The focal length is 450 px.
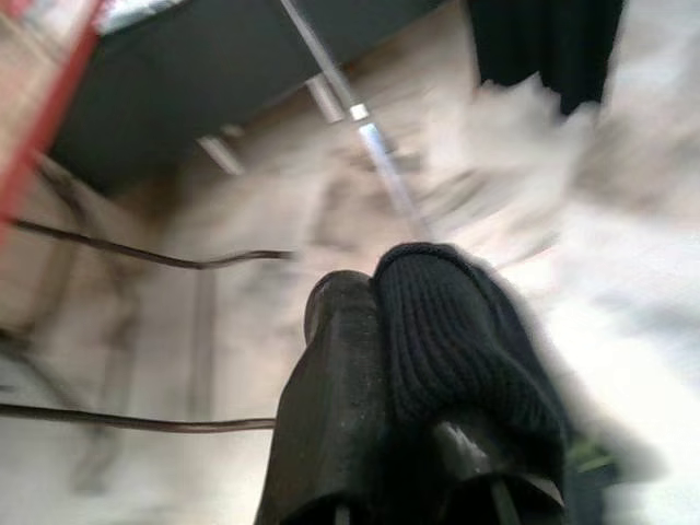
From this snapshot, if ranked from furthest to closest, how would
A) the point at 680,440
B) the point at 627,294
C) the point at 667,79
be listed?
1. the point at 667,79
2. the point at 627,294
3. the point at 680,440

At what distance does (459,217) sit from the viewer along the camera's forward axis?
99.2 cm

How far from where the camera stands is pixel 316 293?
93 millimetres

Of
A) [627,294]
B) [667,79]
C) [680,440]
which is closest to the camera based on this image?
[680,440]

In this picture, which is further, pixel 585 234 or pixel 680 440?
pixel 585 234

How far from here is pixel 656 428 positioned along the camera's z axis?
2.125ft

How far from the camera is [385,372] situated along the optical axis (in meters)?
0.063

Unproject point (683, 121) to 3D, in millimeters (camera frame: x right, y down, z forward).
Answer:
(665, -283, 893)

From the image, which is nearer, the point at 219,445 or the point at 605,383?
the point at 605,383

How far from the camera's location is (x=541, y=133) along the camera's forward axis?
1.017 meters

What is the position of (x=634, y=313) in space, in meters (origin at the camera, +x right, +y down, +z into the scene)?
(0.480, 0.089, 0.754)

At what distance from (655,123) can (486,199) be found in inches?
14.59

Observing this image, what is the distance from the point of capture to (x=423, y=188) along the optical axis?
108.3 centimetres

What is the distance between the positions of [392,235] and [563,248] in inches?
14.58

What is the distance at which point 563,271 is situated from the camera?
0.839 meters

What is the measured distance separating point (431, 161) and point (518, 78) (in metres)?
0.272

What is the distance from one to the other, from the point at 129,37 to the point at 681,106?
46.80 inches

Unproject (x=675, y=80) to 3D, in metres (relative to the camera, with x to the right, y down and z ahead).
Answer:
(0.687, -0.388, 0.945)

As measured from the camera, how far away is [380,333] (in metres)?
0.068

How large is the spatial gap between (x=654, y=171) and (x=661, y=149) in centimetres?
5.4

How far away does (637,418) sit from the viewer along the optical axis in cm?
66.3

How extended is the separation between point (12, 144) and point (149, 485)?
80.3cm
